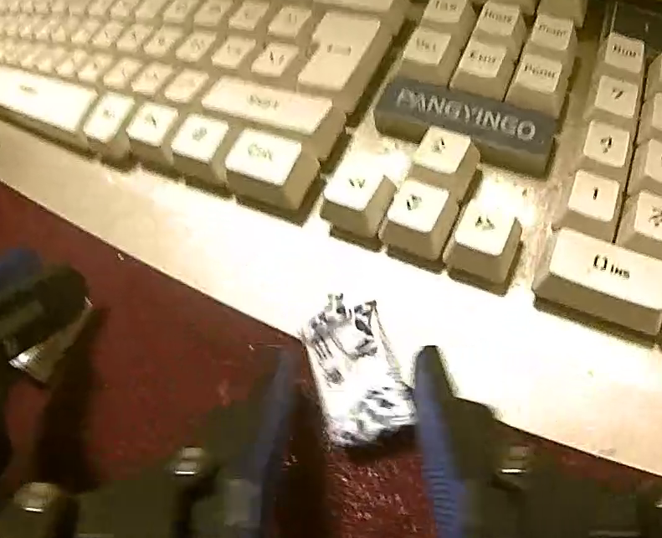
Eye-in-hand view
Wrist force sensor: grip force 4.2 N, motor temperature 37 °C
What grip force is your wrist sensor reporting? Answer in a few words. 4.2 N
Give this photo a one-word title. Desktop
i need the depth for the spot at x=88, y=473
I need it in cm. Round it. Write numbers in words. Thirteen centimetres.
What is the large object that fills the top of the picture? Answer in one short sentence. It is a pale computer keyboard.
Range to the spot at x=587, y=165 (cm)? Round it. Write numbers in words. Thirteen centimetres.
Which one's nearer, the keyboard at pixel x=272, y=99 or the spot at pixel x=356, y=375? The spot at pixel x=356, y=375.
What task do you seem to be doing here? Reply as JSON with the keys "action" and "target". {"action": "grasping or releasing", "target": "small shiny silver and white item"}
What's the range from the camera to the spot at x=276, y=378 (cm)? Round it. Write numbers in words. Eleven centimetres.
